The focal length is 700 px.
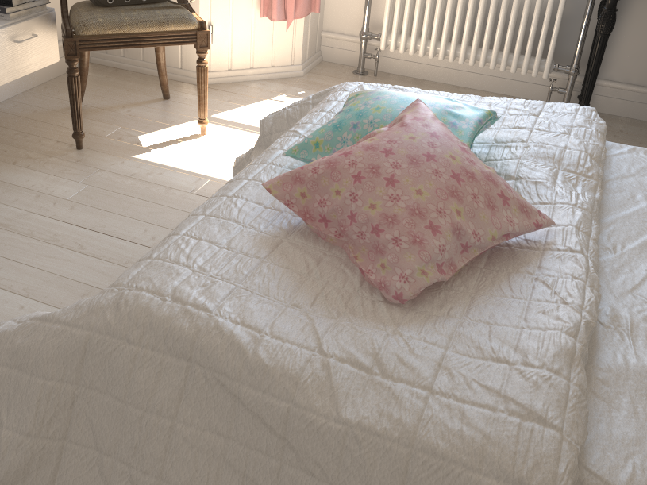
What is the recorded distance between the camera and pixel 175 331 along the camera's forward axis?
1.01 metres

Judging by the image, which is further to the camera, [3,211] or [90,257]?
[3,211]

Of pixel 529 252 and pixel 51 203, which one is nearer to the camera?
pixel 529 252

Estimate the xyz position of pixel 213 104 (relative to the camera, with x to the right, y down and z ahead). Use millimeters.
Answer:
(-479, -597, 2983)

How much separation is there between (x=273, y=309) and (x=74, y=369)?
0.99 ft

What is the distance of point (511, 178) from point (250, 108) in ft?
5.75

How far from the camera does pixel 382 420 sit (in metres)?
0.91

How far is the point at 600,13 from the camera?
2.99 metres

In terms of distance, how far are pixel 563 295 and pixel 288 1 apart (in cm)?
237

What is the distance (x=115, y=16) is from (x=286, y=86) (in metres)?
1.04

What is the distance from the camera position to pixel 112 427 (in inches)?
40.4

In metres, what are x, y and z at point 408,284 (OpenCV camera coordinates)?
(0.13, 0.06, 1.07)

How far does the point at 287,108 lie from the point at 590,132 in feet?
2.72

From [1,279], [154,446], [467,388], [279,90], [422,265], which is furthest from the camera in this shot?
[279,90]

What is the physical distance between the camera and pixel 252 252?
3.83 ft

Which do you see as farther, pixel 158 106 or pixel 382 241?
pixel 158 106

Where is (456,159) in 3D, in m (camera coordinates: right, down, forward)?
(0.22, -0.14, 1.18)

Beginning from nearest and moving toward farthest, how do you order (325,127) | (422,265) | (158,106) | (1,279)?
(422,265)
(325,127)
(1,279)
(158,106)

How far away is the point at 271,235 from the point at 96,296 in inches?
12.3

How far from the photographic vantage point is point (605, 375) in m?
1.02

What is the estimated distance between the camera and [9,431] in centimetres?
104

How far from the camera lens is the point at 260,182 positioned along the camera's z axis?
1.39 metres

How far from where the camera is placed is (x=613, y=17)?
2.75 metres
